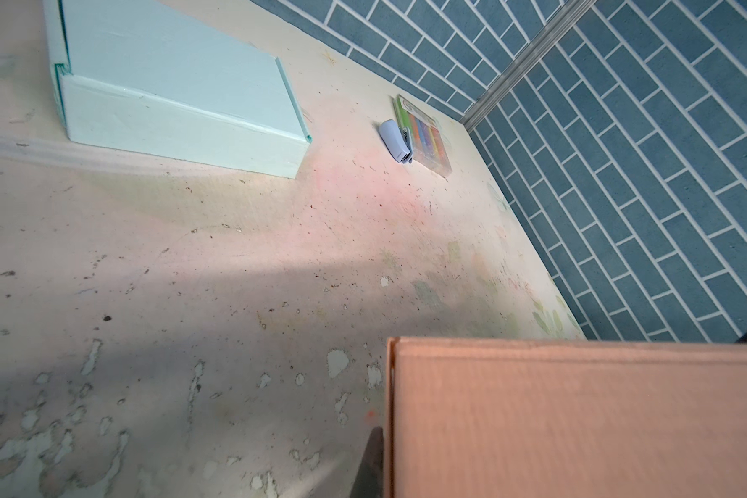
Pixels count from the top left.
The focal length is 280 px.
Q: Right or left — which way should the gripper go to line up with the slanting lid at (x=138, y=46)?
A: Left.
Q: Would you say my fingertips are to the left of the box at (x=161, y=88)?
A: No.
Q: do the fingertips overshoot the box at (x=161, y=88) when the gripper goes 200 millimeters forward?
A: Yes.
